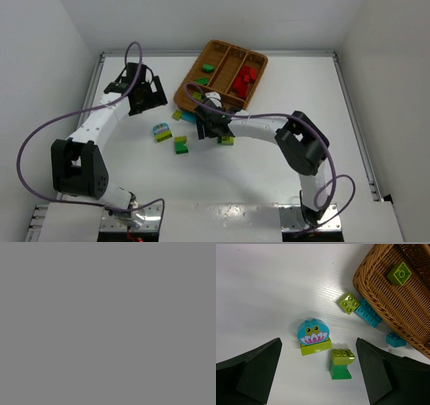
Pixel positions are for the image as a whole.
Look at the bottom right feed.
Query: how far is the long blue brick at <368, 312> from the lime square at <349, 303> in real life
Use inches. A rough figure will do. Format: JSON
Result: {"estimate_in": 2}
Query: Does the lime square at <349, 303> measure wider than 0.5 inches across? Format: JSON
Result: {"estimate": true}
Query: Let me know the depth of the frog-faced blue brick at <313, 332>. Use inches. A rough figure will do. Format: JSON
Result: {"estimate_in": 10}
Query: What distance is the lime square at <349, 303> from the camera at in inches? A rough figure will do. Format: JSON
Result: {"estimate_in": 10}
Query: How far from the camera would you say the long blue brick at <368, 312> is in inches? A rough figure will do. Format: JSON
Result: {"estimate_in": 11}
